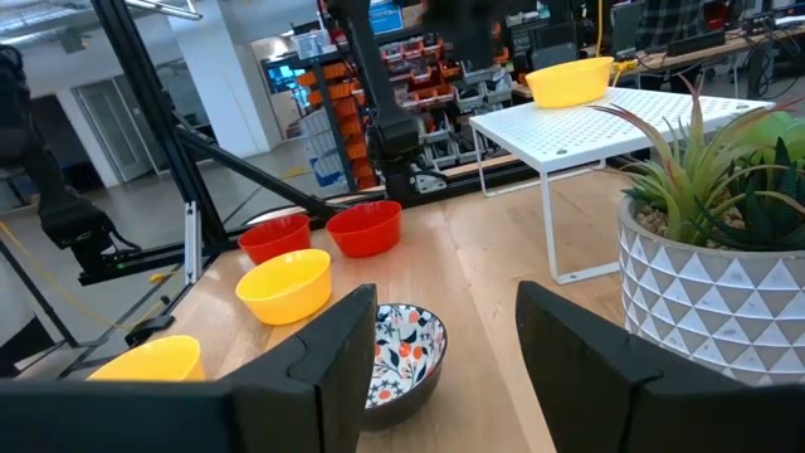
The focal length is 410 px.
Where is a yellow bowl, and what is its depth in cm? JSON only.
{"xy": [289, 302], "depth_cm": 46.1}
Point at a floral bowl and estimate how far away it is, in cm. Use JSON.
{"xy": [409, 329], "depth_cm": 34.4}
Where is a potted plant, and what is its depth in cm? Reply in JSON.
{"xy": [711, 212], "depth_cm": 22.1}
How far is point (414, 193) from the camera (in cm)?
75.4
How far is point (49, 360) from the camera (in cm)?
226.0
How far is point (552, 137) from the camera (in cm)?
43.9
